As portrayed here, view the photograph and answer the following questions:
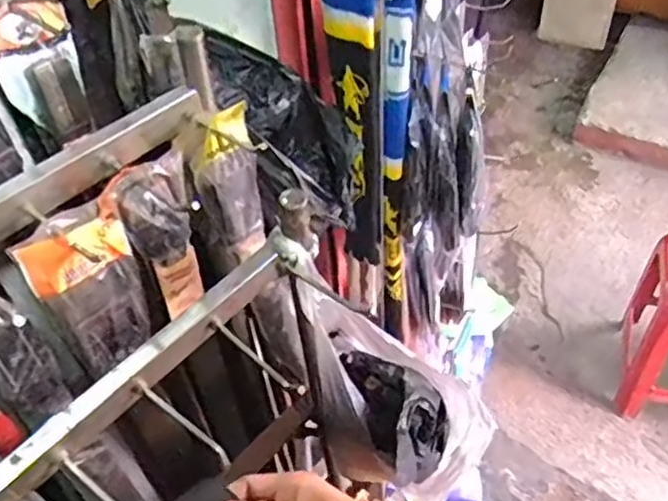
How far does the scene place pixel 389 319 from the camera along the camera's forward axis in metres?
0.962

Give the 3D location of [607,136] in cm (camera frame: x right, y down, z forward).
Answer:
(112.8, -47.2, 264.6)

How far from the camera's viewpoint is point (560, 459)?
5.466ft

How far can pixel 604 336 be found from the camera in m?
2.107

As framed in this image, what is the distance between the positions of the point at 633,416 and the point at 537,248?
2.359 feet

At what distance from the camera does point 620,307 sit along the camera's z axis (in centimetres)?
217.2

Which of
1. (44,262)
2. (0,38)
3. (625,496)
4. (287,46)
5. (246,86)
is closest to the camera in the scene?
(44,262)

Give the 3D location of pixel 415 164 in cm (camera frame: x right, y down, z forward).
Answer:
(9.5, -9.9, 76.4)

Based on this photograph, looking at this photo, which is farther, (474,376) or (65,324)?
(474,376)

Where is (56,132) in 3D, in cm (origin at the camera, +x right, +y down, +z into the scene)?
(-23.6, -10.2, 61.7)

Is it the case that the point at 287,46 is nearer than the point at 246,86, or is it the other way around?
the point at 246,86

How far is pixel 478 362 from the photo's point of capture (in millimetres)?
1700

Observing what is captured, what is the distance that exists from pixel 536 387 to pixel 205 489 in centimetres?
157.4

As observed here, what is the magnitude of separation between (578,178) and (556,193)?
123mm

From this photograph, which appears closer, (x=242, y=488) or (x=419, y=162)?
(x=242, y=488)

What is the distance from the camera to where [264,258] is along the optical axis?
566 millimetres

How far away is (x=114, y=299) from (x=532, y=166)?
7.440 ft

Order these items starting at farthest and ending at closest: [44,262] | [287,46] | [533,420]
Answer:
[533,420] > [287,46] > [44,262]

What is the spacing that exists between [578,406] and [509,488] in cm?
41.5

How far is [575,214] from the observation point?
8.104ft

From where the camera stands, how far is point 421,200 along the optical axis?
793 millimetres

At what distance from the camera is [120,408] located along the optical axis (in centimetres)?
50.9

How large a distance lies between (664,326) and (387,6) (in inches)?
53.42
